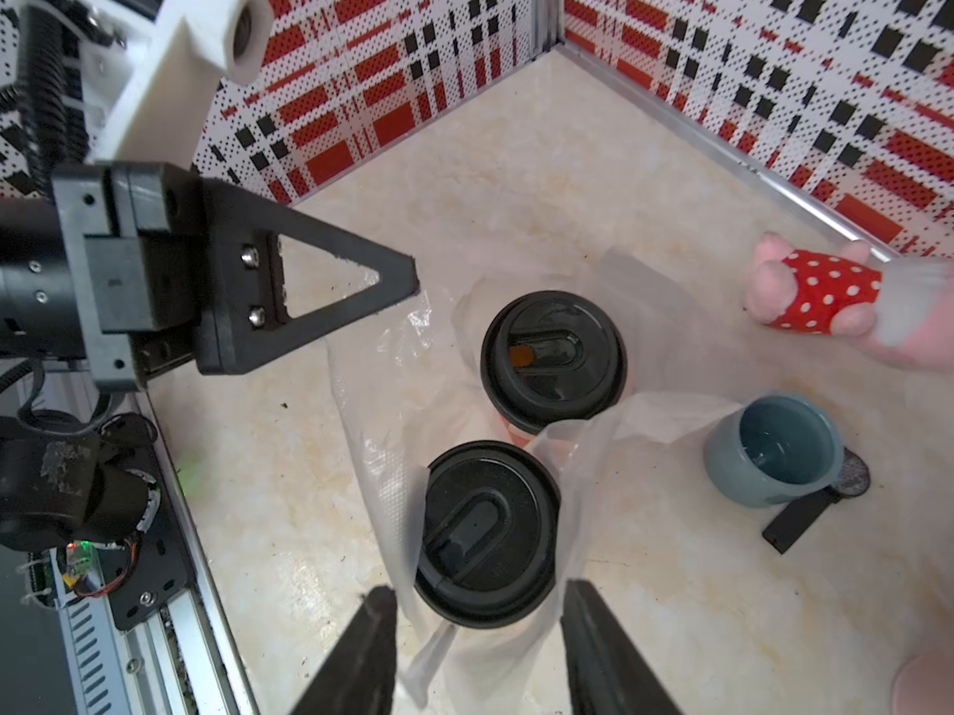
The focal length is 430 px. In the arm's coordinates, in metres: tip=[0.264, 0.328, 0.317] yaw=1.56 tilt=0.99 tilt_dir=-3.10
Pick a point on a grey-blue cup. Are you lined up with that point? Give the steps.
Grey-blue cup: at (773, 451)
Going straight down, the gripper lands at: (501, 633)
Error right in the picture ≈ 0.236 m
Error up in the picture ≈ 0.134 m
Picture right, in the arm's axes = (cos(yaw), sin(yaw)) = (cos(1.56), sin(1.56)) = (0.011, 1.000)
Picture up, in the arm's axes = (-sin(yaw), cos(yaw)) = (-1.000, 0.011)
Move = error right · picture right + error up · picture up = 0.236 · (0.011, 1.000) + 0.134 · (-1.000, 0.011) = (-0.131, 0.237) m
New position = tip + move = (0.264, 0.328) + (-0.131, 0.237) = (0.133, 0.565) m
Length of the move = √((-0.131)² + 0.237²) = 0.271 m
Lined up (within 0.02 m)? 0.271 ≥ 0.02, so no
